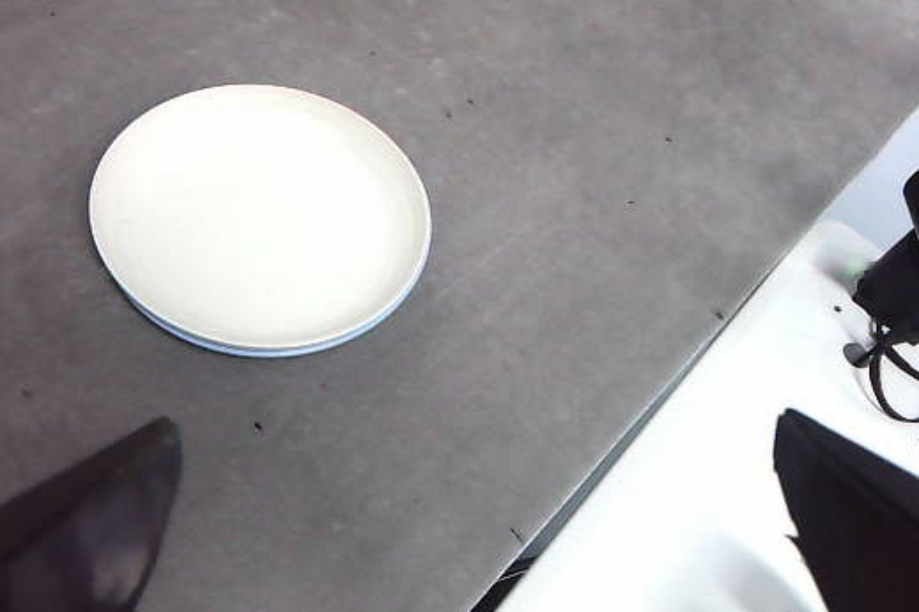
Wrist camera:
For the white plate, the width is twenty-one centimetres.
